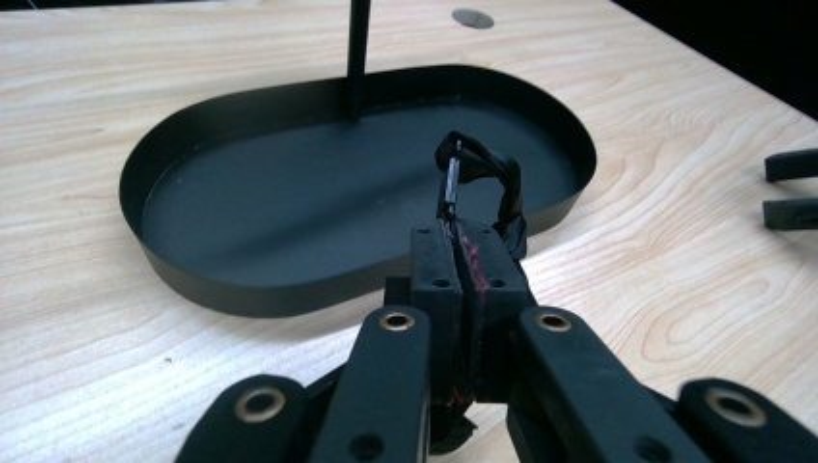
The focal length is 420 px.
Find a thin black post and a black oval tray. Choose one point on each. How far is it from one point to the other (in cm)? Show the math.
Thin black post: at (354, 70), depth ≈ 27.8 cm
Black oval tray: at (276, 191), depth ≈ 25.9 cm
Gap in the image plane ≈ 9.4 cm
Depth gap = 27.8 − 25.9 = 1.9 cm
Straight-line distance = √(gap in the image plane² + depth gap²) = √(9.4² + 1.9²) = 9.6 cm
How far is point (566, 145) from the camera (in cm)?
32.6
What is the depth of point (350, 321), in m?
0.21
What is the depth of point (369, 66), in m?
0.37
